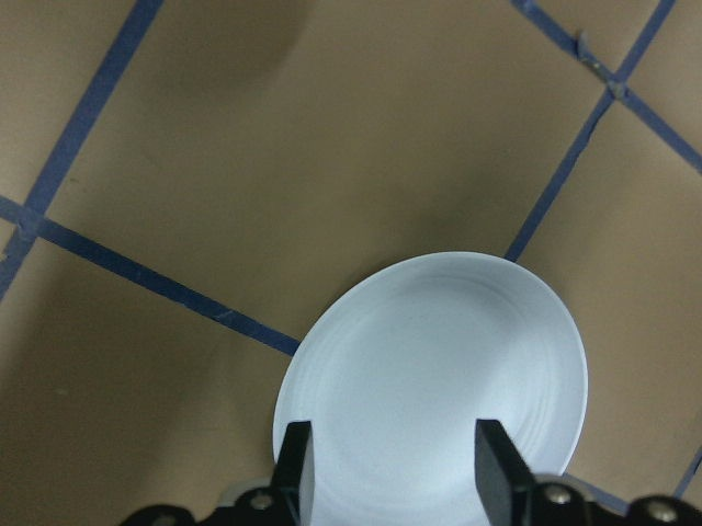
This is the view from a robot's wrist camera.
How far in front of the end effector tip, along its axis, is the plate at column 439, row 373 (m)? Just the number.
0.180
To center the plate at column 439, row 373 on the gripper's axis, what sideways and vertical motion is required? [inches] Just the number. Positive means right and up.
1.8, -1.4
